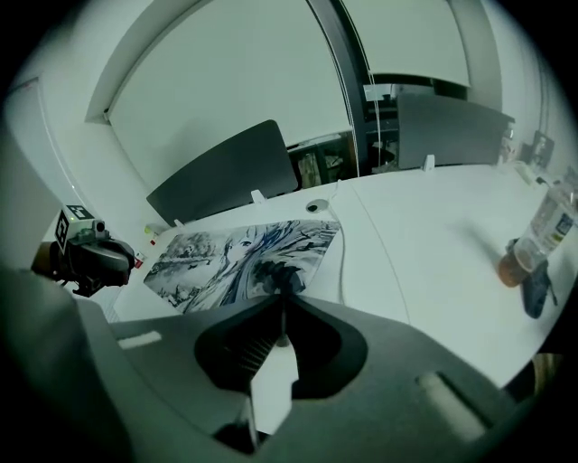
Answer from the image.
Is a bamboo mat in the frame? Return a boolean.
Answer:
False
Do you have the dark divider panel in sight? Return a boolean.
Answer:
True
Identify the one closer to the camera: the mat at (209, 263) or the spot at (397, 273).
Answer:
The spot at (397, 273)
